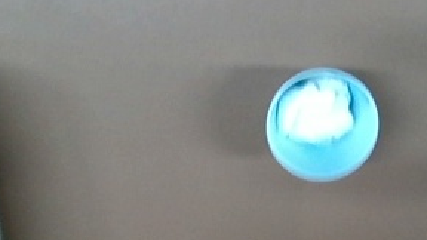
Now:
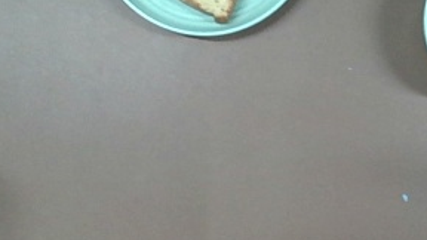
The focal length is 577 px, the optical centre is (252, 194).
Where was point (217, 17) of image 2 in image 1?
out of view
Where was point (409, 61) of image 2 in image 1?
out of view
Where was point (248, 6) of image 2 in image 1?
out of view
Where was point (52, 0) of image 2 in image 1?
out of view
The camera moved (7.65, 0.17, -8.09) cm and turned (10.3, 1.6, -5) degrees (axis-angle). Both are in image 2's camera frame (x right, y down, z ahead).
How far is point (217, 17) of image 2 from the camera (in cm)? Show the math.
Match in image 1: out of view, so can't triangulate
Depth by eye ≈ 50.6 cm
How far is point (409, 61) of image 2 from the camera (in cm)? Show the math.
Match in image 1: out of view, so can't triangulate
Depth by eye ≈ 52.9 cm
